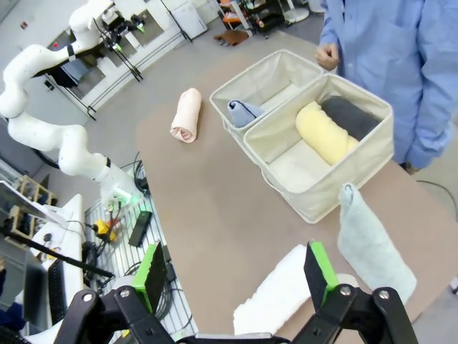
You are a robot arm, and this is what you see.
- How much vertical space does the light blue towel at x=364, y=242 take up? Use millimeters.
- about 203 mm
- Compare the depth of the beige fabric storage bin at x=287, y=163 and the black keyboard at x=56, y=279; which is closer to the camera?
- the beige fabric storage bin
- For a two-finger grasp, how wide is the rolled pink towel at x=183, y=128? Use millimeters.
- about 76 mm
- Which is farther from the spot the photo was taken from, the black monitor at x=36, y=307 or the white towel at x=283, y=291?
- the black monitor
